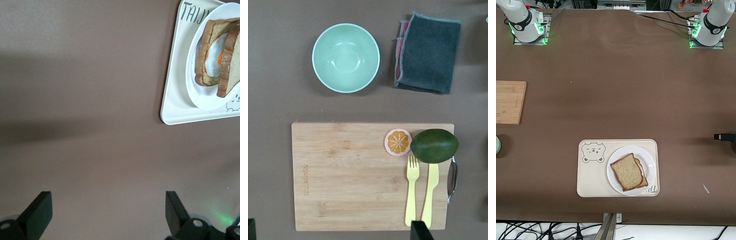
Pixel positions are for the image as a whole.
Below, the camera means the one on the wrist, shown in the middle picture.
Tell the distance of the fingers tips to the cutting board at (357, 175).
That's about 15.3 in.
